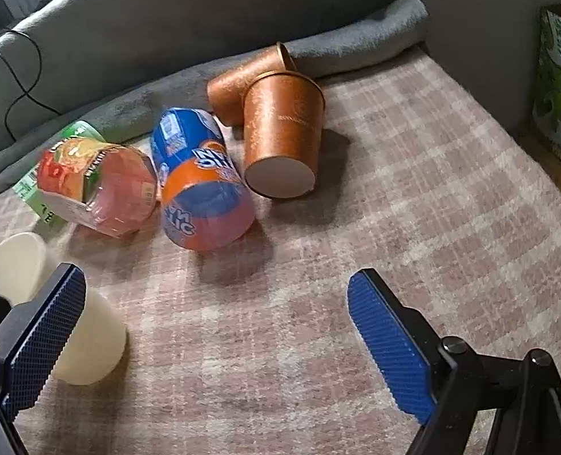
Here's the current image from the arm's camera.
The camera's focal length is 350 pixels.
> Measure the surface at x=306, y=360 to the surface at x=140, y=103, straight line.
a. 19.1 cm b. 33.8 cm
b
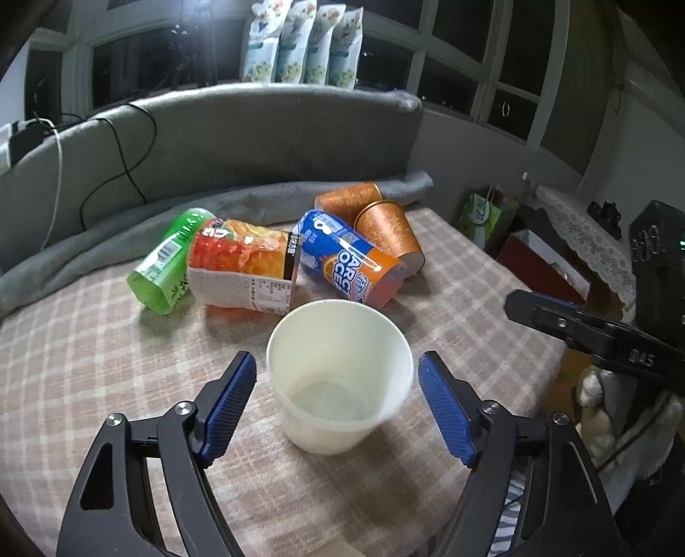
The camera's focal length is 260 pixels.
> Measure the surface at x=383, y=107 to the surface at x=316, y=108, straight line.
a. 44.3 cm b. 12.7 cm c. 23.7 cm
b
